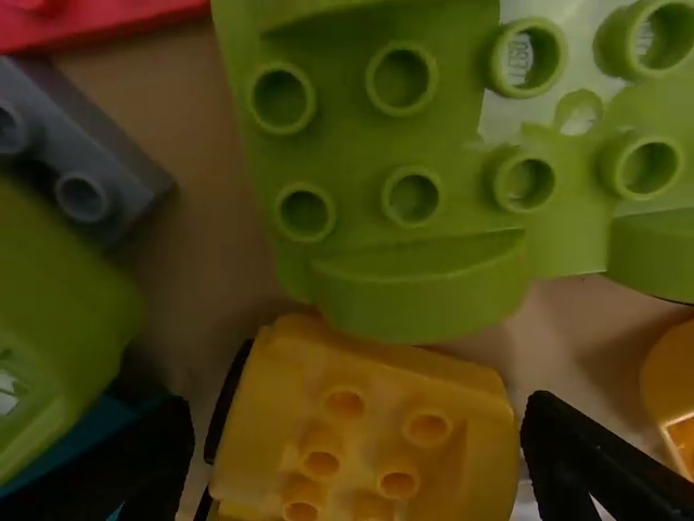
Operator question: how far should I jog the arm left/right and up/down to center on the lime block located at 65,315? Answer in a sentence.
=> The planar move that aligns the end effector with the lime block located at 65,315 is 45mm left and 38mm up.
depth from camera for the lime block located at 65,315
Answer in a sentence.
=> Seen from the camera, the lime block located at 65,315 lies at a depth of 64mm.
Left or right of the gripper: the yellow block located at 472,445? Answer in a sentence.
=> Relative to the gripper, the yellow block located at 472,445 is on the right.
